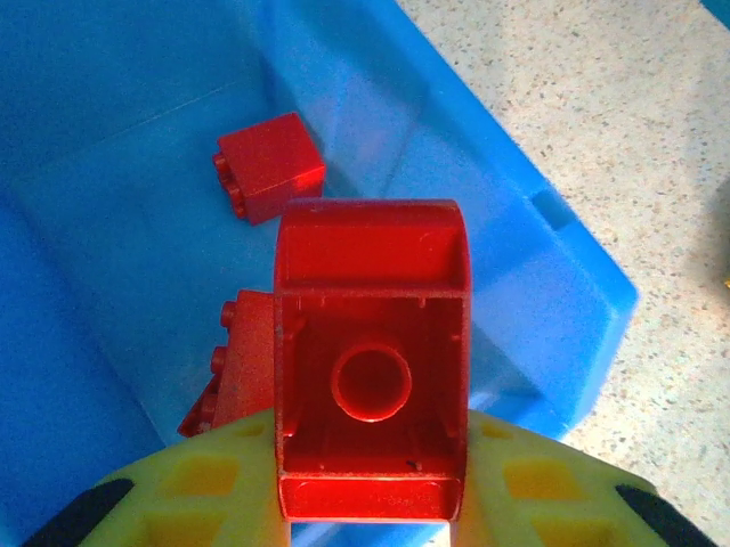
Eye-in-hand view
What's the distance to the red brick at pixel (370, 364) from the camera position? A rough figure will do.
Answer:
0.08m
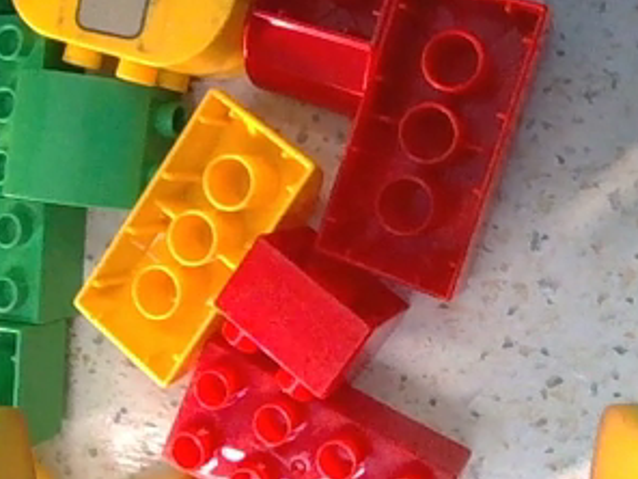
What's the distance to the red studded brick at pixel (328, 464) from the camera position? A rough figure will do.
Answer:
0.19m
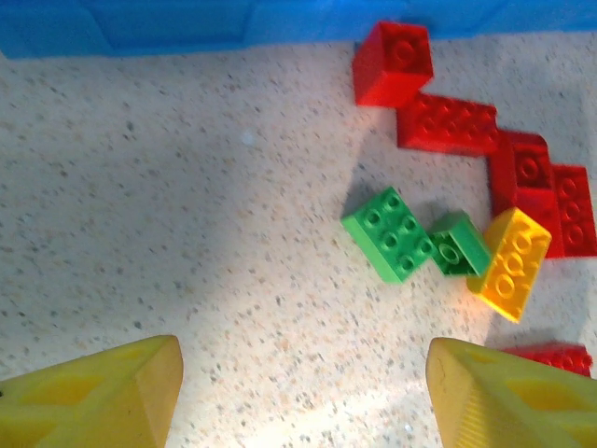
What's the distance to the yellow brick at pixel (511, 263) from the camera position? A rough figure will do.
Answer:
0.22m
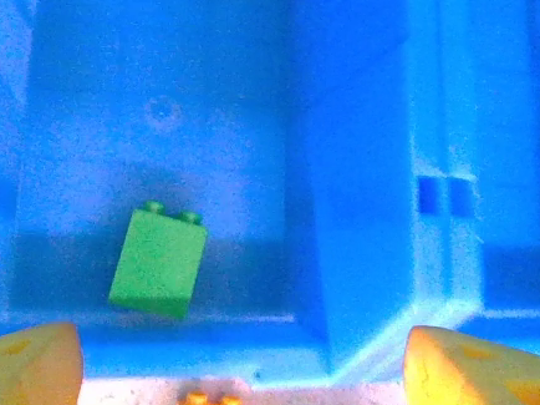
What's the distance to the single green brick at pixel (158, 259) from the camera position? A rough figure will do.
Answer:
0.19m
